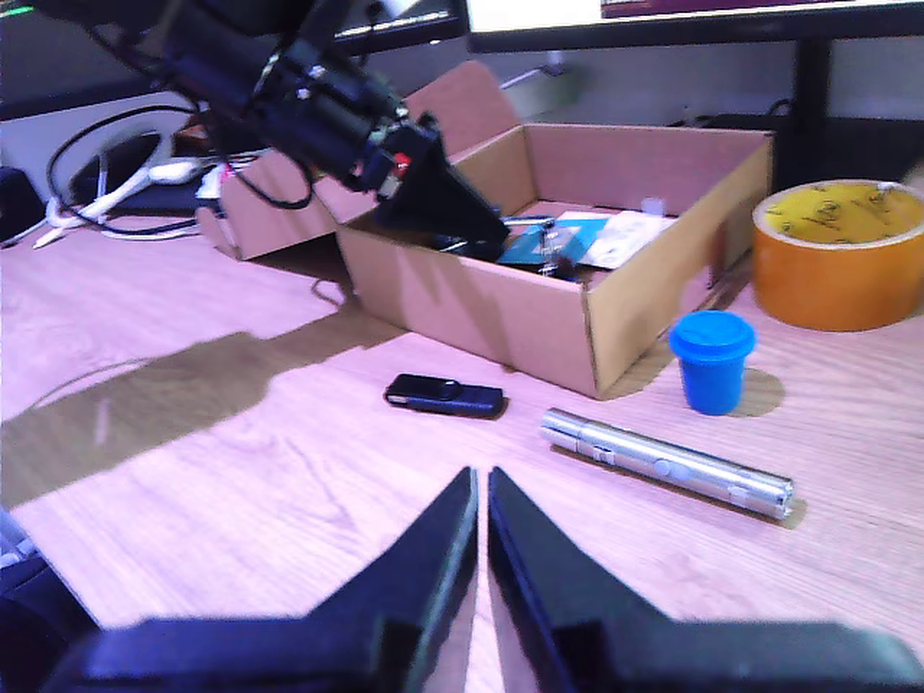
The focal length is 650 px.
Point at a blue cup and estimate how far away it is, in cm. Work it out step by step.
Location: (712, 361)
Edge pixels: (694, 408), (720, 312)
Size in pixels = sqrt((720 - 694)**2 + (408 - 312)**2) = 99 px
Actual size ~ 4.9 cm
Distance = focal length * actual size / size in pixels = 650 * 4.9 / 99 = 32.2 cm
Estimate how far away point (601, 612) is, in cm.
7.9
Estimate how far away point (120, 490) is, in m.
0.371
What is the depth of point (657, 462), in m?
0.282
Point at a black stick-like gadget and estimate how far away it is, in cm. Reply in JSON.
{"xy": [445, 394], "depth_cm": 36.0}
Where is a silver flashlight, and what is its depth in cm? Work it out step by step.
Location: (667, 461)
Edge pixels: (541, 427), (792, 502)
Size in pixels = sqrt((792 - 541)**2 + (502 - 427)**2) = 262 px
Actual size ~ 11.2 cm
Distance = focal length * actual size / size in pixels = 650 * 11.2 / 262 = 27.8 cm
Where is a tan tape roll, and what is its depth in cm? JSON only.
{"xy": [836, 253], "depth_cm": 32.7}
